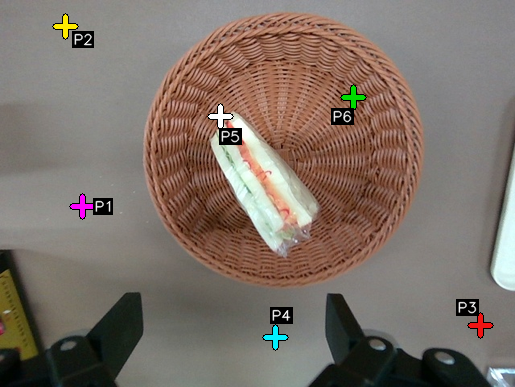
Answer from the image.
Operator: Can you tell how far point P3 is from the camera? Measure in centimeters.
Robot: 45.0
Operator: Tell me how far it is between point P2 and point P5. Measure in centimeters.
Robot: 19.6
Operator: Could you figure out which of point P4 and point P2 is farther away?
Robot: point P4
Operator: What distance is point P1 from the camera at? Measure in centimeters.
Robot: 41.2
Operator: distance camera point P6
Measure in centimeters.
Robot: 34.0
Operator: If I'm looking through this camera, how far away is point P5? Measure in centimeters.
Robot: 35.2
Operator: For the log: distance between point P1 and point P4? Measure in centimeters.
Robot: 33.2
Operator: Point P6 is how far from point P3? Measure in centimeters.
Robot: 38.2
